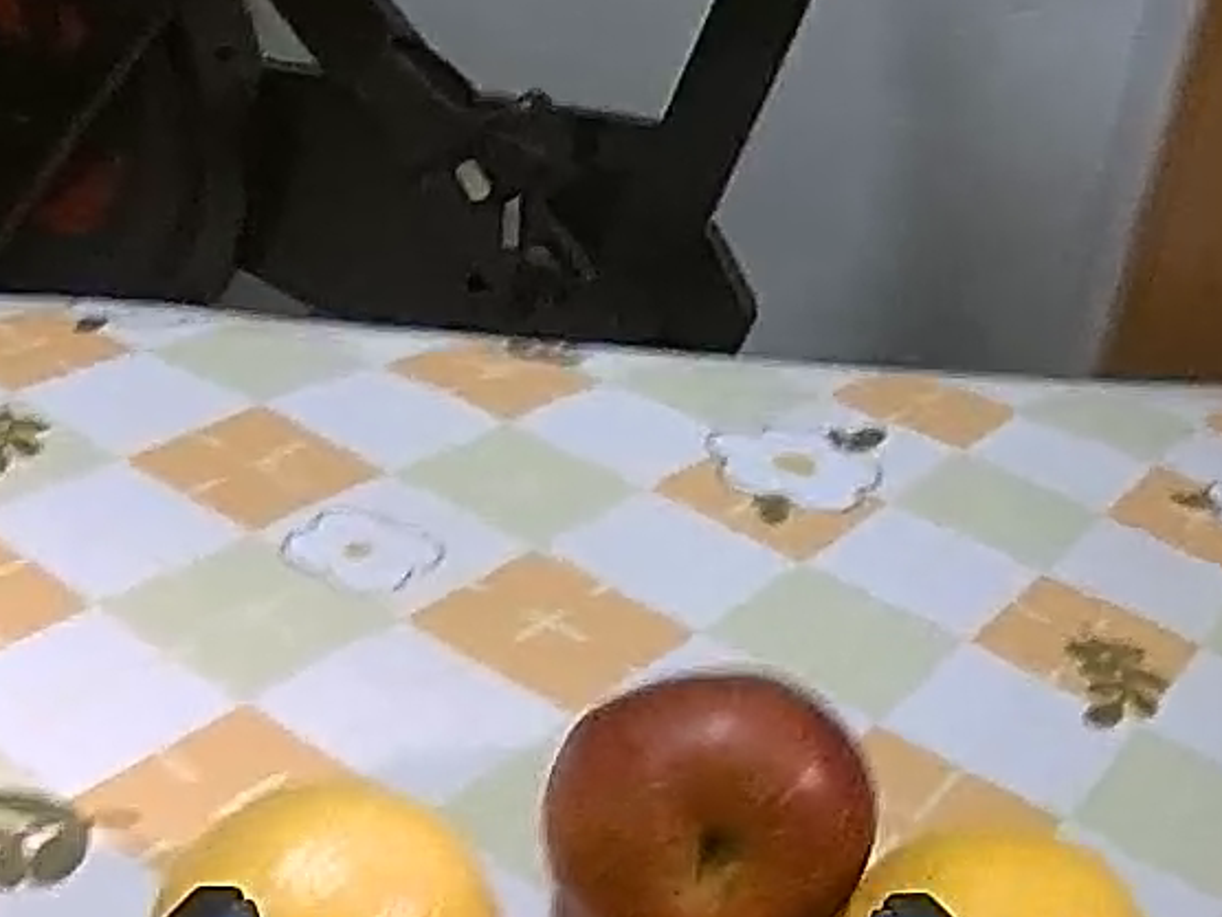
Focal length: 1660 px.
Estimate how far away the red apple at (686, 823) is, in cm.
29.8
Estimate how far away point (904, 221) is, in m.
1.31
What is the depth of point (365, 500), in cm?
44.2
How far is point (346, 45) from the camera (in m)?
1.09
